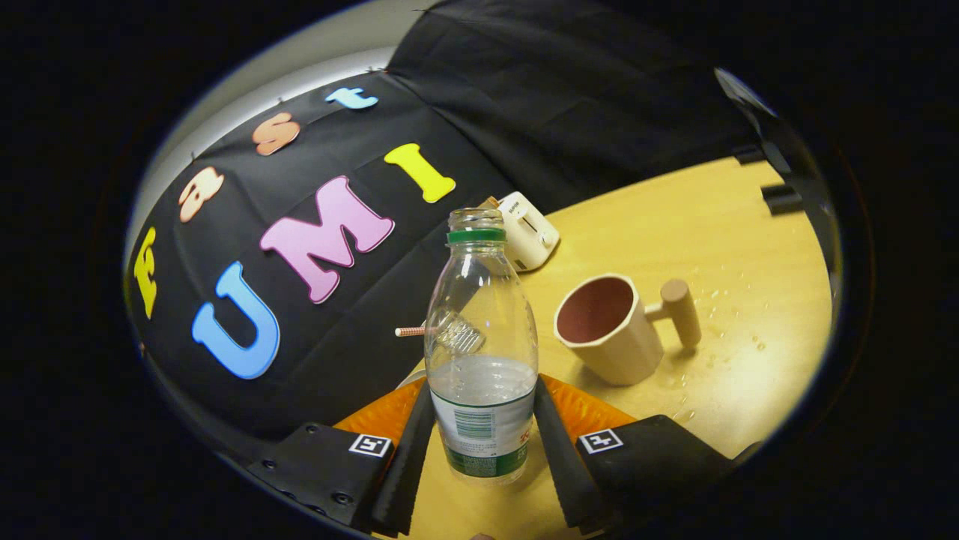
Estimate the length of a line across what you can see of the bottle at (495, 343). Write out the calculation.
Physical size ~ 5.5 cm
Opposite edges: (425, 343), (537, 343)
Apparent size = 537 - 425 = 112 px
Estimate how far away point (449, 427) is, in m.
0.107
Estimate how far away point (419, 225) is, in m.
0.726
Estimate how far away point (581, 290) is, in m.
0.216
